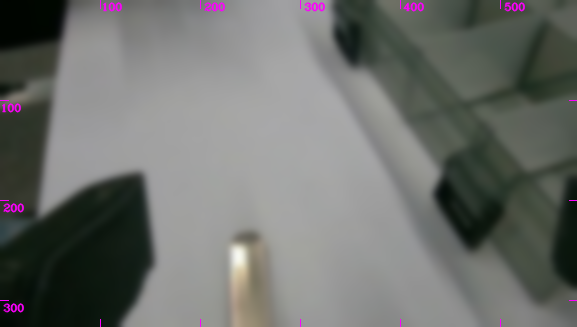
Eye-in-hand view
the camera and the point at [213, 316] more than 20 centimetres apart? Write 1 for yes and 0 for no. 0
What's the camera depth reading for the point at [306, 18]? Maybe 26.5 centimetres.
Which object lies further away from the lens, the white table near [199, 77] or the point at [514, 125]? It would be the white table near [199, 77].
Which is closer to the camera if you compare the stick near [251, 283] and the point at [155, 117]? The stick near [251, 283] is closer to the camera.
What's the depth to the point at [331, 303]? I'd say 14.4 centimetres.
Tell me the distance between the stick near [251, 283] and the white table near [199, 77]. roughly 12.9 centimetres
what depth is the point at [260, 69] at Close to 23.4 centimetres.
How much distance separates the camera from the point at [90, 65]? Depth: 24.9 centimetres.
